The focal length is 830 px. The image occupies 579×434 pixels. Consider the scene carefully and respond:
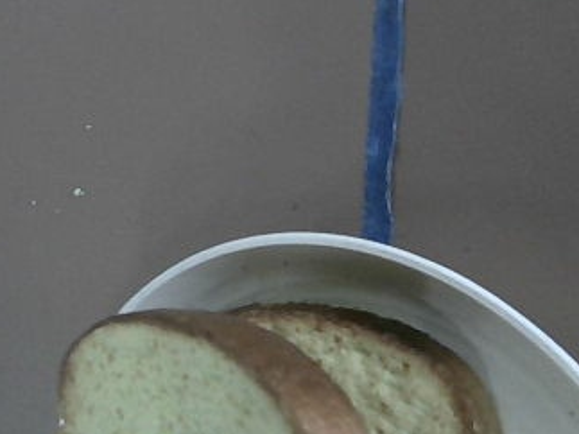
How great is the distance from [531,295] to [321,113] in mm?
81

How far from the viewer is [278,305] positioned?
0.764ft

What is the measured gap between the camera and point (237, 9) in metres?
0.27

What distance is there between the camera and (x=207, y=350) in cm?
18.7

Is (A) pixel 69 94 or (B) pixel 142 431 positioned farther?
(A) pixel 69 94

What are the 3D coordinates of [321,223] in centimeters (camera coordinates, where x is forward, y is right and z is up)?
(25.1, 1.0, -0.2)

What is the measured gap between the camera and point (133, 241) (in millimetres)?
292

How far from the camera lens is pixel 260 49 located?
0.26 m

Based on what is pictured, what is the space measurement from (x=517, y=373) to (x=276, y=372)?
0.06m

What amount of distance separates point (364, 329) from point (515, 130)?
65mm

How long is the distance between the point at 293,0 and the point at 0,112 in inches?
5.63

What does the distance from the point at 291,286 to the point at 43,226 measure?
129 millimetres

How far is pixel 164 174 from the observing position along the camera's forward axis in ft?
0.93

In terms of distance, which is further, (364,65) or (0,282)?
(0,282)

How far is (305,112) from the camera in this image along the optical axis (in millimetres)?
253

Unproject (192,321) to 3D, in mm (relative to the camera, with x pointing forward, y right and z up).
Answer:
(196, -23, -25)

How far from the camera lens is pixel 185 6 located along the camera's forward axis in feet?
0.91

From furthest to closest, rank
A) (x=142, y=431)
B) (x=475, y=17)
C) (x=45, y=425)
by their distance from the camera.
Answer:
(x=45, y=425)
(x=475, y=17)
(x=142, y=431)

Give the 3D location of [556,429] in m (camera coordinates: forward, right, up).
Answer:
(0.200, 0.063, -0.050)

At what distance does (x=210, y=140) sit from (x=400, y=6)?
7.7cm

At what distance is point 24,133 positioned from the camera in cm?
32.4

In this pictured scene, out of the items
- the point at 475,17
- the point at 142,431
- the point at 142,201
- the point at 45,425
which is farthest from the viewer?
the point at 45,425

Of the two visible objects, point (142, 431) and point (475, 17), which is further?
point (475, 17)
